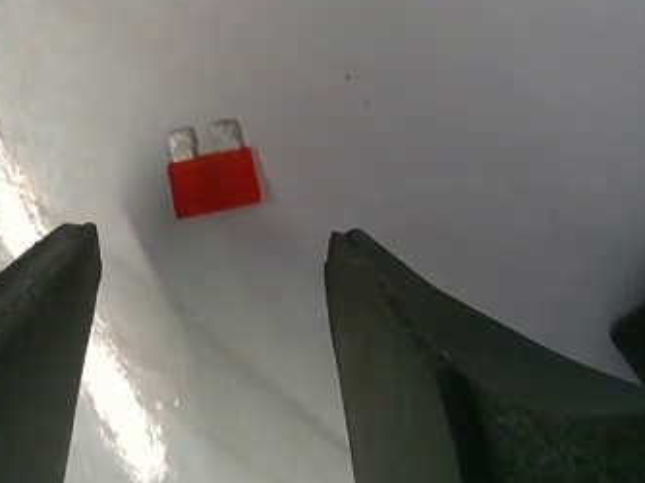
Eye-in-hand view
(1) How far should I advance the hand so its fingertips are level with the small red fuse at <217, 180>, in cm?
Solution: 2.0
